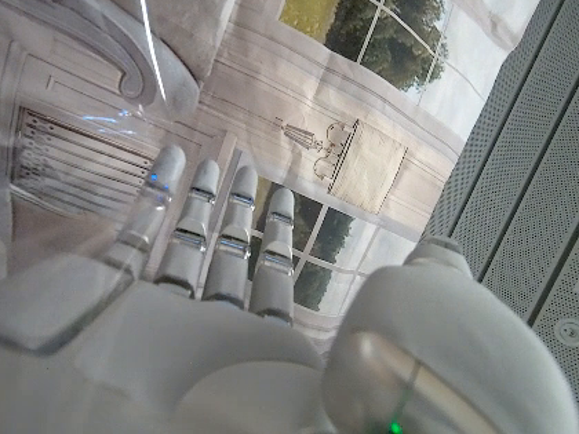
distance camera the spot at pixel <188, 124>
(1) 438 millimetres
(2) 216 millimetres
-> 1
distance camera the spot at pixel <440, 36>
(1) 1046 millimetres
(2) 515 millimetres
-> 2
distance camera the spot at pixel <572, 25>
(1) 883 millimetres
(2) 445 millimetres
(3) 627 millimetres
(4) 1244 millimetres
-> 4
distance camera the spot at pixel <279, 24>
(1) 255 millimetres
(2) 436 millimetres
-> 2
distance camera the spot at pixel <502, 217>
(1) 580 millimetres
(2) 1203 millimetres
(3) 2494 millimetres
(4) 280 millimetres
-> 2
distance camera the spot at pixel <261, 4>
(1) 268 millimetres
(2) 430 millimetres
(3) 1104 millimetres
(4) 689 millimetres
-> 2
